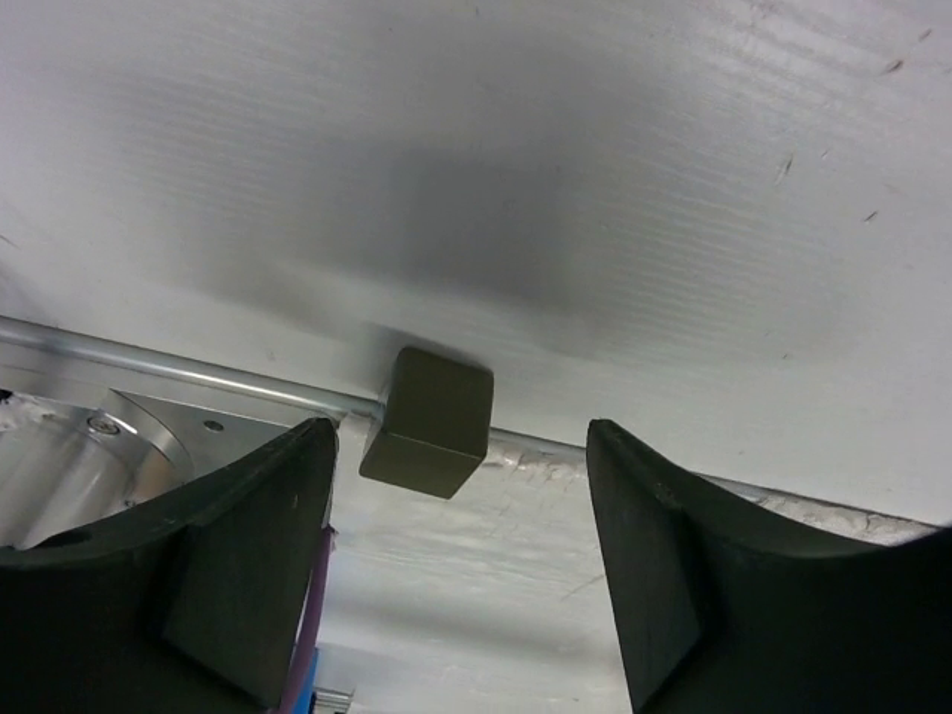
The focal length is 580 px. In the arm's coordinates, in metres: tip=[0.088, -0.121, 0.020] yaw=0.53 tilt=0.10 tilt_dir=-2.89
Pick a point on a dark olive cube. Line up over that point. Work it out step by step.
Dark olive cube: pixel (427, 445)
Where the gripper would land: (456, 439)
Error right in the picture: about -0.006 m
Error up in the picture: about 0.004 m
Picture right, in the arm's axes = (cos(yaw), sin(yaw)) = (cos(0.53), sin(0.53)) = (0.863, 0.506)
Picture up, in the arm's axes = (-sin(yaw), cos(yaw)) = (-0.506, 0.863)
Move = error right * picture right + error up * picture up = -0.006 * (0.863, 0.506) + 0.004 * (-0.506, 0.863) = (-0.007, 0.000) m
Goal = tip + move = (0.088, -0.121) + (-0.007, 0.000) = (0.081, -0.121) m
Length of the move = sqrt((-0.007)^2 + 0.000^2) = 0.007 m
Lined up before moving (within 0.02 m)? 0.007 < 0.02, so yes
